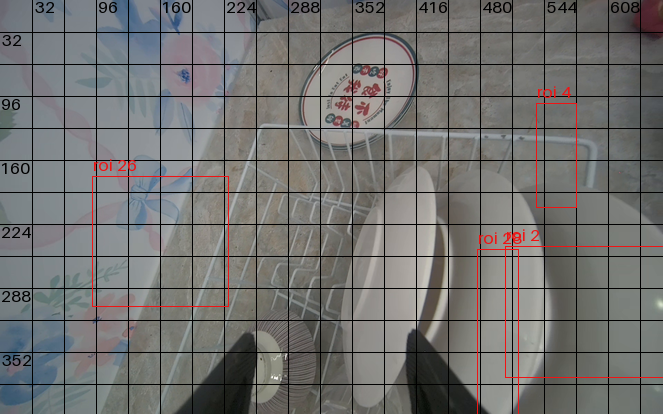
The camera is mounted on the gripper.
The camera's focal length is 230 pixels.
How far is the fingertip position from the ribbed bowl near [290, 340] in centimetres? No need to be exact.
around 21 cm
